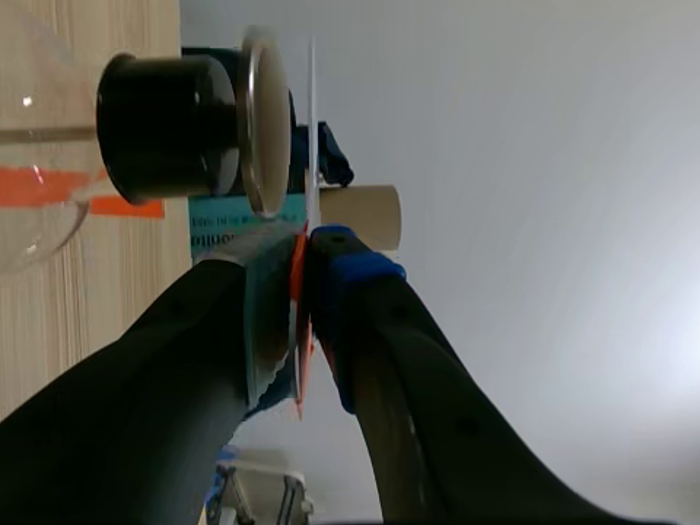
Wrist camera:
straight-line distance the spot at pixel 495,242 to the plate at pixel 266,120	1.200 m
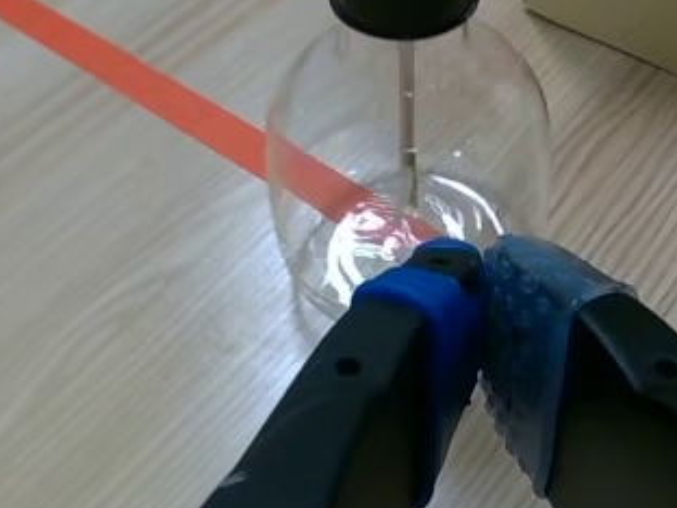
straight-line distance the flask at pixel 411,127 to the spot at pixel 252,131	0.138 m
